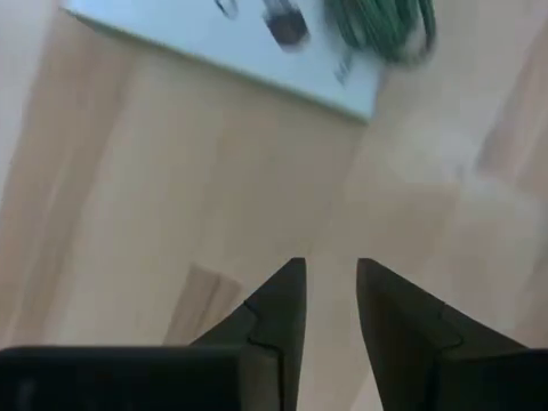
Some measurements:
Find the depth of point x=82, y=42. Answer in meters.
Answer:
0.154 m
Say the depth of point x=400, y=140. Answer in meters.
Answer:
0.140 m
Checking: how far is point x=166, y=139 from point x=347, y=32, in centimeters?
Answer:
8.2 cm
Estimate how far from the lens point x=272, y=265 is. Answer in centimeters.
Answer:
15.5 cm
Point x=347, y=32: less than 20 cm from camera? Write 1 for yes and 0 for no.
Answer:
1
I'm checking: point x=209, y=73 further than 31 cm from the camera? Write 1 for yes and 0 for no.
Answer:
0
